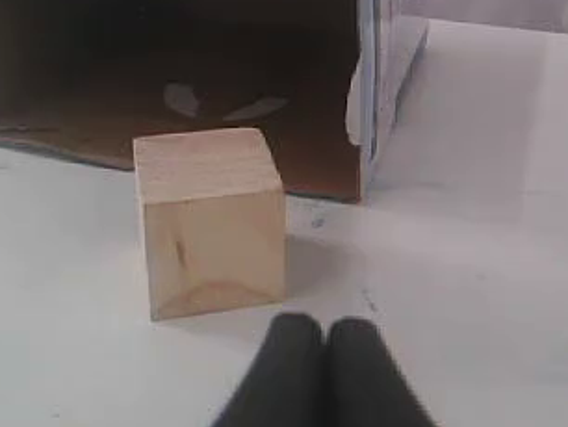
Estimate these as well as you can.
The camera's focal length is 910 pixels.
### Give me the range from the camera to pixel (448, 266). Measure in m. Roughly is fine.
around 0.44 m

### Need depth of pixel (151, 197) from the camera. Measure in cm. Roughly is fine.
around 38 cm

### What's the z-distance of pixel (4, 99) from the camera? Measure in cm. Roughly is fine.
around 55 cm

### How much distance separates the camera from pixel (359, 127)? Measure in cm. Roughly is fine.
around 46 cm

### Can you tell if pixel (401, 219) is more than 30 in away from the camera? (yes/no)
no

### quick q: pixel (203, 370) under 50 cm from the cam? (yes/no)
yes

